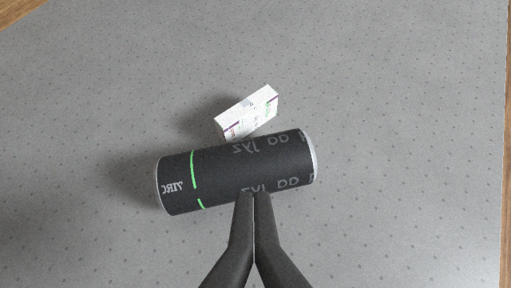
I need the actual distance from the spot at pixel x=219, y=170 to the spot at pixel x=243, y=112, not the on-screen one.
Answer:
7 cm
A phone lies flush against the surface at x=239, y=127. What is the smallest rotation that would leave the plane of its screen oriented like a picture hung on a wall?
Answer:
0°
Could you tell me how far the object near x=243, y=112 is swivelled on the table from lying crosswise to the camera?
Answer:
38°
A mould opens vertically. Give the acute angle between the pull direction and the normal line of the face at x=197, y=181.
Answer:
24°
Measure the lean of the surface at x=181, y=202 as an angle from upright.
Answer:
34°
